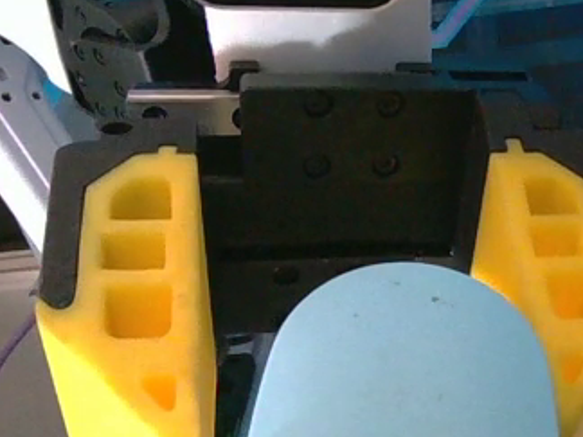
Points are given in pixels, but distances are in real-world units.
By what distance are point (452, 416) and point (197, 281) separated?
2.06 inches

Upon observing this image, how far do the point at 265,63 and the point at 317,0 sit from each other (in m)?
0.035

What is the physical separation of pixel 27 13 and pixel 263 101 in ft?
0.686

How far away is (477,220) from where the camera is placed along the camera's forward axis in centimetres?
15.0

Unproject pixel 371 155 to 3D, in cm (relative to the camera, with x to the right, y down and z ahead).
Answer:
(1.9, -1.4, 16.2)

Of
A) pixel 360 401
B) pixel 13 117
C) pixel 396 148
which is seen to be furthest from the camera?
pixel 13 117

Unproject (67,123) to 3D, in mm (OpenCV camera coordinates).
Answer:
(-145, -62, 492)

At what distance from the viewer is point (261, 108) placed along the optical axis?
0.155 meters

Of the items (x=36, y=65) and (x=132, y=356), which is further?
(x=36, y=65)

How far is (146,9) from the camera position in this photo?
278mm

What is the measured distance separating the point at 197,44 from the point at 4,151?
239mm

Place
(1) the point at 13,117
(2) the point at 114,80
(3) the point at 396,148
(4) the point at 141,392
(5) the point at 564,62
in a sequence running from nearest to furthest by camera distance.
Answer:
(4) the point at 141,392 < (3) the point at 396,148 < (2) the point at 114,80 < (1) the point at 13,117 < (5) the point at 564,62

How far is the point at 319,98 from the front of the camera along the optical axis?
6.10 inches

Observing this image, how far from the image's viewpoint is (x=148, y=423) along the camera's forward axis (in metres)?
0.108

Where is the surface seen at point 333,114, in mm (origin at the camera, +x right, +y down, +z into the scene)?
(10, -23, 157)

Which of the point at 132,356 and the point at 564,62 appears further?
the point at 564,62

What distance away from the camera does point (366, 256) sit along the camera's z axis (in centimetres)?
17.4

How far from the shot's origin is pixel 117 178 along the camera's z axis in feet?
0.442

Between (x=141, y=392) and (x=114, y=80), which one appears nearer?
(x=141, y=392)

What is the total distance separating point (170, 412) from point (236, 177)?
7.0 cm

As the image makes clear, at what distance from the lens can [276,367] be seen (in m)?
0.096

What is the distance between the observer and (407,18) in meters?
0.163

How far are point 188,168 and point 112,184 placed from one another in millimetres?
14
